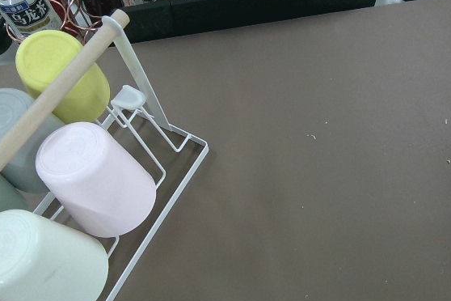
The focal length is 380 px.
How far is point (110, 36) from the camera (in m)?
0.310
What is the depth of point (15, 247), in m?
0.245
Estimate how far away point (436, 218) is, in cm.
41.1
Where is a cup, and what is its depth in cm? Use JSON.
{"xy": [105, 189], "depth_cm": 28.5}
